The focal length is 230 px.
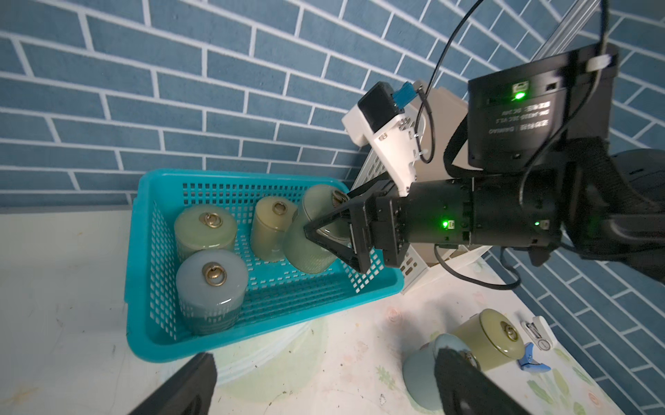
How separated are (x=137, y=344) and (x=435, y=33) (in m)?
0.621

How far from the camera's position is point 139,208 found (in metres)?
0.294

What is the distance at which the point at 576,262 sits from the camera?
0.573 meters

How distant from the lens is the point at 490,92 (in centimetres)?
12.9

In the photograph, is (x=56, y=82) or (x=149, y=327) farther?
(x=56, y=82)

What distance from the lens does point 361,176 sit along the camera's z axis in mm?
555

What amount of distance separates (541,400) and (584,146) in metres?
0.561

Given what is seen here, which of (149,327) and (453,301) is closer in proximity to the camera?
(149,327)

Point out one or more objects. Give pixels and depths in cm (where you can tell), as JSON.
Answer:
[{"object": "teal basket", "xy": [134, 258], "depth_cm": 25.2}, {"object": "pale green tea canister", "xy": [305, 256]}, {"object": "grey-blue canister", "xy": [420, 369], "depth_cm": 34.6}]

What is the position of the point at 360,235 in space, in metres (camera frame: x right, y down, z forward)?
(0.029, 0.011, 0.196)

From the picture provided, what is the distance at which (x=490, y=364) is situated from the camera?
1.289 ft

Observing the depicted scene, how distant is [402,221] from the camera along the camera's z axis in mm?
200

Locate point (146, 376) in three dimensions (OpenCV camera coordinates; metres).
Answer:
(-0.211, 0.170, 0.274)

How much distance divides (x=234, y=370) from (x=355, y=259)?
0.760 ft

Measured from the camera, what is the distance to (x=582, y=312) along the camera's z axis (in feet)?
1.873

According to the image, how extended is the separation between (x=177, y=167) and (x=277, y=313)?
306mm

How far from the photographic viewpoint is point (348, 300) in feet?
1.017

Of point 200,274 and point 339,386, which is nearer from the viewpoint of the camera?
point 200,274
